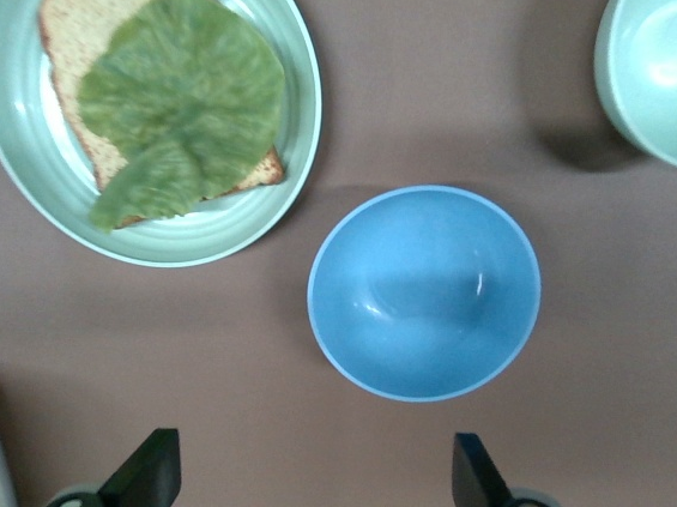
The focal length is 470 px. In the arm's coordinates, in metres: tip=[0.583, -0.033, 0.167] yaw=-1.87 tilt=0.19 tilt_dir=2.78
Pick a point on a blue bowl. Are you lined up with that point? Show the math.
Blue bowl: at (423, 283)
Where the gripper would land: (332, 322)
Error right in the image: about 0.062 m
Error up in the image: about 0.015 m
Image right, in the arm's axes = (cos(yaw), sin(yaw)) = (cos(-1.87), sin(-1.87)) = (-0.295, -0.956)
Image up, in the arm's axes = (-sin(yaw), cos(yaw)) = (0.956, -0.295)
Move = error right * image right + error up * image up = 0.062 * (-0.295, -0.956) + 0.015 * (0.956, -0.295) = (-0.004, -0.064) m
Goal = tip + move = (0.583, -0.033) + (-0.004, -0.064) = (0.579, -0.097) m
Distance to move = sqrt((-0.004)^2 + (-0.064)^2) = 0.064 m
Lined up (within 0.02 m)? 0.064 >= 0.02, so no
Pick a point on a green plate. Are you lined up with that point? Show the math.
Green plate: at (35, 144)
Where the gripper would land: (332, 322)
Error right in the image: about -0.182 m
Error up in the image: about 0.112 m
Image right, in the arm's axes = (cos(yaw), sin(yaw)) = (cos(-1.87), sin(-1.87)) = (-0.295, -0.956)
Image up, in the arm's axes = (-sin(yaw), cos(yaw)) = (0.956, -0.295)
Move = error right * image right + error up * image up = -0.182 * (-0.295, -0.956) + 0.112 * (0.956, -0.295) = (0.161, 0.141) m
Goal = tip + move = (0.583, -0.033) + (0.161, 0.141) = (0.744, 0.108) m
Distance to move = sqrt(0.161^2 + 0.141^2) = 0.214 m
Lined up (within 0.02 m)? 0.214 >= 0.02, so no
